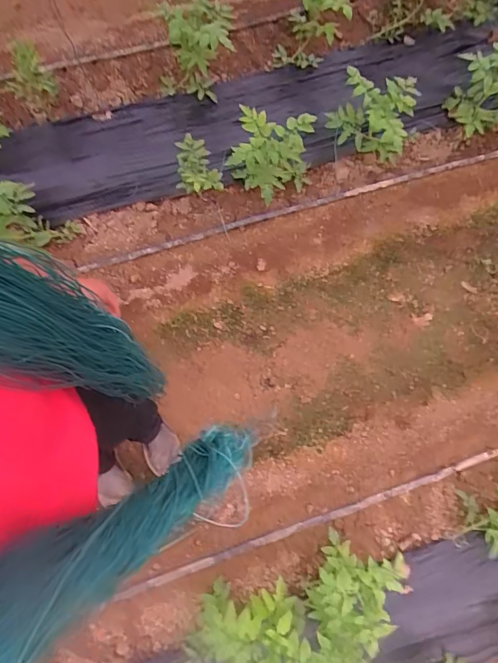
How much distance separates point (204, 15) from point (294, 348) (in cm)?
107.1

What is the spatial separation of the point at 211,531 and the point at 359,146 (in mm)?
1287

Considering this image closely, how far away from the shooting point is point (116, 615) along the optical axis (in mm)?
1165

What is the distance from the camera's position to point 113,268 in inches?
53.35

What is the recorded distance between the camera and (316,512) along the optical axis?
122.2 centimetres

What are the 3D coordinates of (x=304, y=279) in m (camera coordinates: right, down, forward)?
(0.179, -0.169, 1.428)

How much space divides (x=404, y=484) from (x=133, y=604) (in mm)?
780

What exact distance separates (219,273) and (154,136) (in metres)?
0.577

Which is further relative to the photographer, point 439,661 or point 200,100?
point 200,100

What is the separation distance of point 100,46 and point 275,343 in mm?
1184

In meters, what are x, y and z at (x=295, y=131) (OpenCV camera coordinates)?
(0.134, -0.583, 1.278)

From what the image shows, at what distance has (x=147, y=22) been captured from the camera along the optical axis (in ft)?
4.957

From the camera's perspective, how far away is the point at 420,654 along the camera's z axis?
117.3cm

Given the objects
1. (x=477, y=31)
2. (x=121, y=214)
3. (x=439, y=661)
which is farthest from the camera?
(x=477, y=31)

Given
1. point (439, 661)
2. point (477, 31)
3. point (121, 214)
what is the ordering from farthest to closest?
1. point (477, 31)
2. point (121, 214)
3. point (439, 661)

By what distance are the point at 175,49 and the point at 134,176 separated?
0.426m

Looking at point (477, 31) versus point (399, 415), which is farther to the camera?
point (477, 31)

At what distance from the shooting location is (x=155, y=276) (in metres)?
1.364

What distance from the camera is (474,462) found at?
1.261m

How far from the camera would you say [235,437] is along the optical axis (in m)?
0.871

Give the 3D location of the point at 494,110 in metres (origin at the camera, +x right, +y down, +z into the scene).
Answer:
(0.905, -0.818, 1.603)

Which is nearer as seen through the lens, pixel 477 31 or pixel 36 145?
pixel 36 145

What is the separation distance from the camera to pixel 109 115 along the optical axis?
151.2cm
